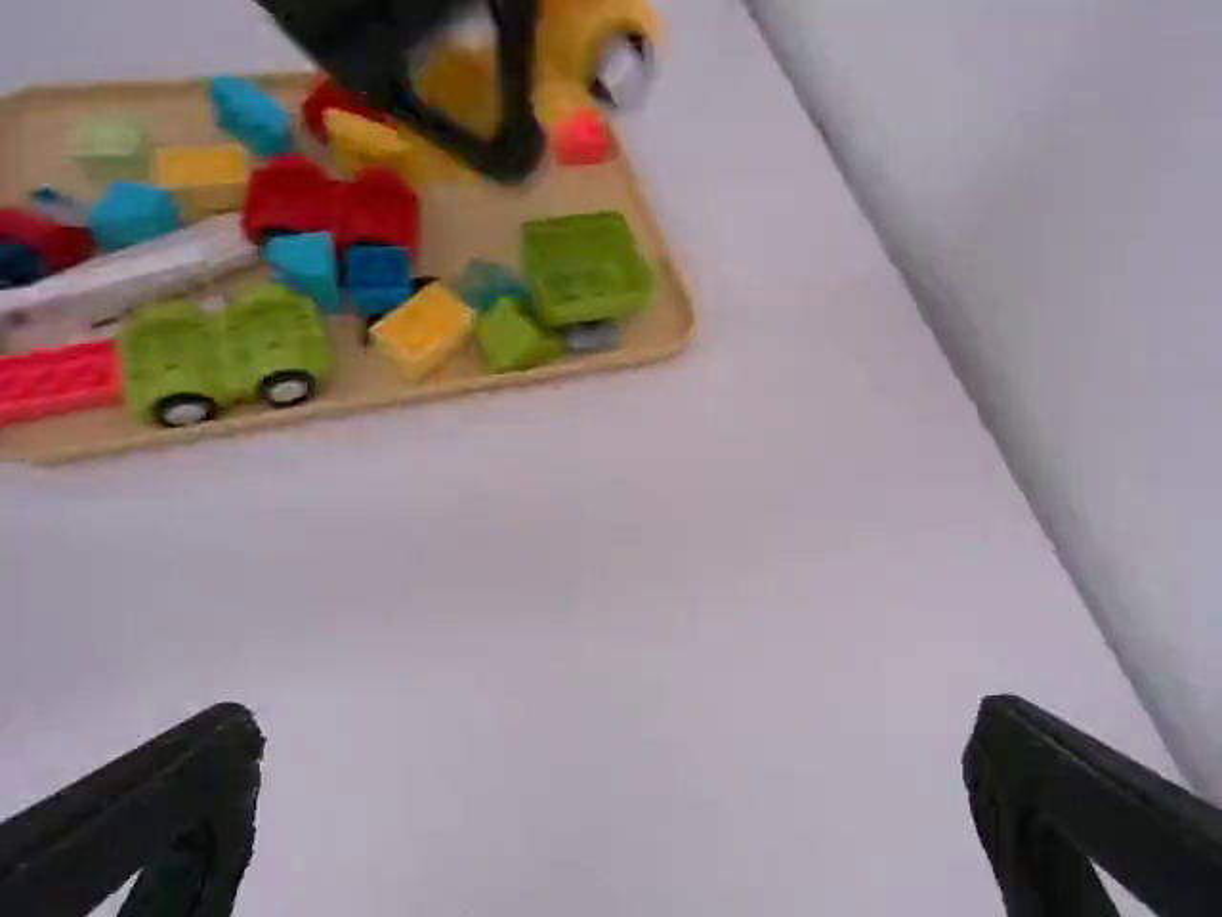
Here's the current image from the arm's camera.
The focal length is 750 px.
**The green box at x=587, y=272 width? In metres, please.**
0.069

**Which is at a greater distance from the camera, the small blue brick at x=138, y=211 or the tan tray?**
tan tray

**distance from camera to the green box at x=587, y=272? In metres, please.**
0.432

